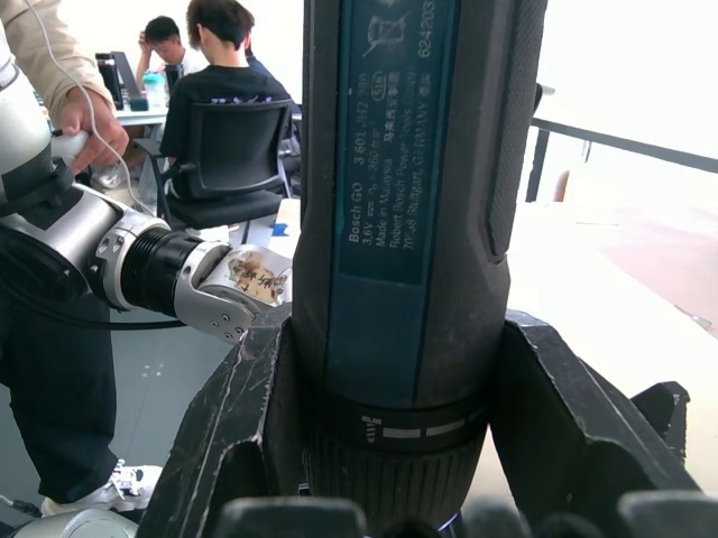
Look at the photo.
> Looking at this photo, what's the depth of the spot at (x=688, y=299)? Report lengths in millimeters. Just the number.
425
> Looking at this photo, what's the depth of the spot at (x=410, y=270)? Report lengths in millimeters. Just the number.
63
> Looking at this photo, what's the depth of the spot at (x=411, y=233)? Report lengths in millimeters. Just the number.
62
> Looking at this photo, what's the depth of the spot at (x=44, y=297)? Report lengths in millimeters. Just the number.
267
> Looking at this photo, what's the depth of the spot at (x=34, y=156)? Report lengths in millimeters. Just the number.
241
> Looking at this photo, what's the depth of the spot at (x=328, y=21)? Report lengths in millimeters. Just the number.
60
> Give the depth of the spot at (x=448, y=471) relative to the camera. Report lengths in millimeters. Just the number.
79
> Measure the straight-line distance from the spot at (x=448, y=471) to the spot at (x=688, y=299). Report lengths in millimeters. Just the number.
460
